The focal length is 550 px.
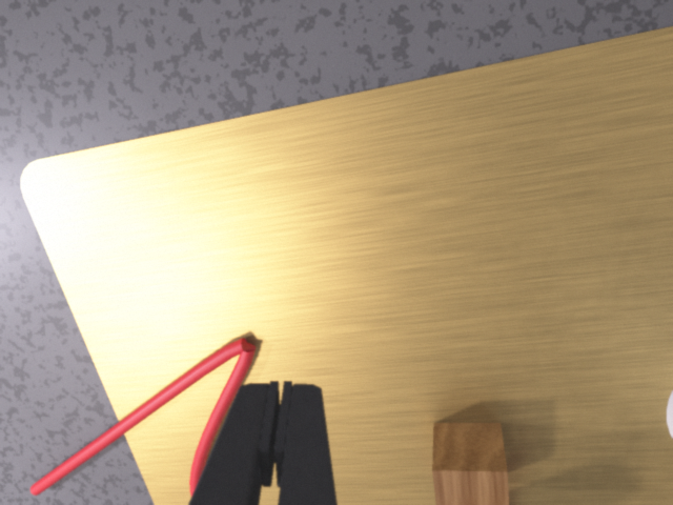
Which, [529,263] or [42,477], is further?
[42,477]

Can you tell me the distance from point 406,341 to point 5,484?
0.258 meters

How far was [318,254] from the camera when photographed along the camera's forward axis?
0.226 metres

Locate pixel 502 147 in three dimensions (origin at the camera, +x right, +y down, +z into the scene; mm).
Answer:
(60, -38, 197)

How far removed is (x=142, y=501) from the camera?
0.303 m

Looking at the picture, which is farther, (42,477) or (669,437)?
(42,477)

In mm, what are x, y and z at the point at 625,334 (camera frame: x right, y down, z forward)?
(114, 32, 215)

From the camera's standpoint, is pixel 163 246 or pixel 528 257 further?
pixel 163 246

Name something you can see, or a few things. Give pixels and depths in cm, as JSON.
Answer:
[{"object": "block", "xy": [469, 464], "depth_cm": 22.0}]

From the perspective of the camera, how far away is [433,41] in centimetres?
18.8

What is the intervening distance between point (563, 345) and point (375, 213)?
0.306 feet

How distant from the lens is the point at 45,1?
207mm

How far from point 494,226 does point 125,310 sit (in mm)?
170

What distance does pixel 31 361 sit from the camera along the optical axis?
27.9 cm

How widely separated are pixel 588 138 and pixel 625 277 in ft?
0.183

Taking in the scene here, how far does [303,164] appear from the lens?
0.212 metres

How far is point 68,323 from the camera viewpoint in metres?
0.265

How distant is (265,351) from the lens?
0.249 metres
